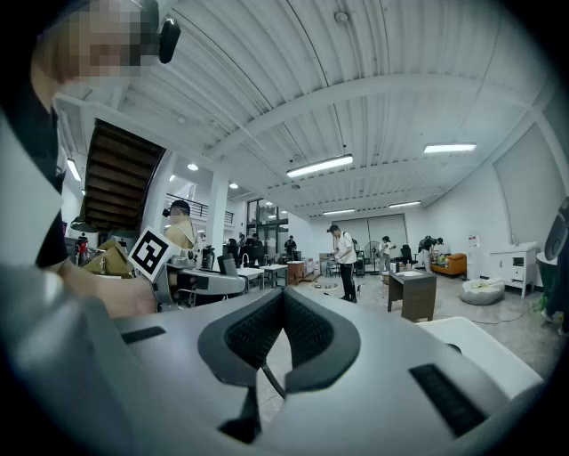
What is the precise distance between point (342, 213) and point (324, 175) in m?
2.597

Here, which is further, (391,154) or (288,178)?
(288,178)

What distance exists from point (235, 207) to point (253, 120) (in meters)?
5.024

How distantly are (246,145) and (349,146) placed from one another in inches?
69.42

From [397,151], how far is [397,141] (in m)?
0.330

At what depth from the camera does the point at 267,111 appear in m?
1.452

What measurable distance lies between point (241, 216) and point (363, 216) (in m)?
5.095

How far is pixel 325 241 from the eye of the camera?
5.141m

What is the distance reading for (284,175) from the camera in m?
3.060

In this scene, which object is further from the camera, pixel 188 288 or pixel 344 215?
pixel 344 215

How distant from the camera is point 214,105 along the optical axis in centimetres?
122.6

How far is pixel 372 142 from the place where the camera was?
1871 millimetres

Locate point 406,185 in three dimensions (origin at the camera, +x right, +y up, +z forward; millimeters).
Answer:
(3594, 1134, 3179)

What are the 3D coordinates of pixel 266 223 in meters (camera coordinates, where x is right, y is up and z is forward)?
(-0.852, 0.022, 5.623)

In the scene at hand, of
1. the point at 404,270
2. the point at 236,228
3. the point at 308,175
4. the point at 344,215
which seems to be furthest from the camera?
the point at 236,228

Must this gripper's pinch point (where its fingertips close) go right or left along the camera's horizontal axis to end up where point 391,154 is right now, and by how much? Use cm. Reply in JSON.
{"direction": "right", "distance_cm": 204.2}

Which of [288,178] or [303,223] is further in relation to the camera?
[303,223]

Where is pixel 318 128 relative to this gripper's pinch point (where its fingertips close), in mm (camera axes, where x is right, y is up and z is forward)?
(477, 1440, 1608)

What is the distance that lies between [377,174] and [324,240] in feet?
10.603

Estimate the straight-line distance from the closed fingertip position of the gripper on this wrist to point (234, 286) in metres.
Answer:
0.121

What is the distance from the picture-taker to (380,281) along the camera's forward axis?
11.783 ft

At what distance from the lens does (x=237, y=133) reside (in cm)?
166.5

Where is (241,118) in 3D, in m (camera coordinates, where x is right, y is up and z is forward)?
(-0.610, 1.425, 1.504)

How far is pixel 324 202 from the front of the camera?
4.828 metres

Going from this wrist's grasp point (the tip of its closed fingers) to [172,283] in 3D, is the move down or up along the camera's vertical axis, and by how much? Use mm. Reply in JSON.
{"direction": "down", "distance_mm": 37}

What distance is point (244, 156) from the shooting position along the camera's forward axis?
2.301m

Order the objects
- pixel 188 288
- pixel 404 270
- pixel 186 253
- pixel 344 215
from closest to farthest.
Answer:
pixel 188 288, pixel 186 253, pixel 404 270, pixel 344 215
